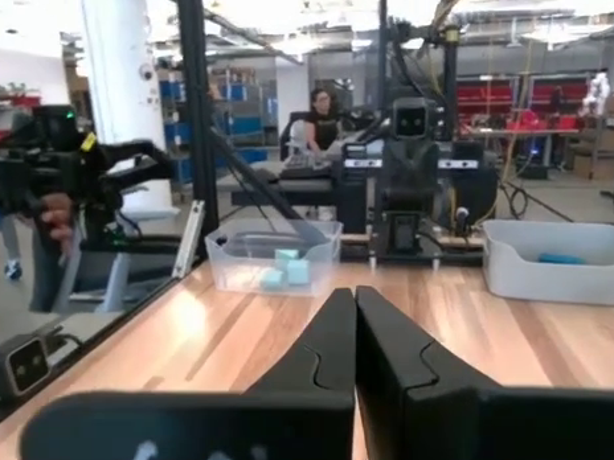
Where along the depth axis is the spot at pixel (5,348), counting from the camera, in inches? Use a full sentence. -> From the lens, the spot at pixel (5,348) is about 16 inches away.
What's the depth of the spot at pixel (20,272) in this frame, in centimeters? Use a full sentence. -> Measured from the camera, the spot at pixel (20,272) is 287 centimeters away.
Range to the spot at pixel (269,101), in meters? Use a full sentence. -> Relative to the camera, the spot at pixel (269,101) sits at a depth of 4.93 meters.
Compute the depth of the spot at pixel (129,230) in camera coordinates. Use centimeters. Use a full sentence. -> The range from the camera to the spot at pixel (129,230) is 91 centimeters.
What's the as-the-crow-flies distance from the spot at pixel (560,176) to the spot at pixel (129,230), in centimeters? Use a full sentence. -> From the spot at pixel (560,176) to the spot at pixel (129,230) it is 545 centimeters.
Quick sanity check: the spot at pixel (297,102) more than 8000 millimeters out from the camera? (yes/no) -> No.
